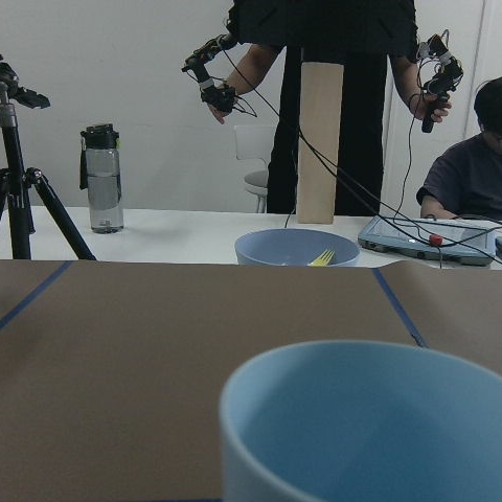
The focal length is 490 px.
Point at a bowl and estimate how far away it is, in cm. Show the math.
Pixel: (275, 246)
Edges: (235, 245), (359, 248)
Span in the image = √((359 - 235)² + (248 - 245)²) = 124 px
Real span ≈ 19.5 cm
Depth = focal length · real span / span in the image = 490 · 19.5 / 124 = 77.1 cm
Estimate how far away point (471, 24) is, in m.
2.346
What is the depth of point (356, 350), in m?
0.190
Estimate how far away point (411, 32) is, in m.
1.138
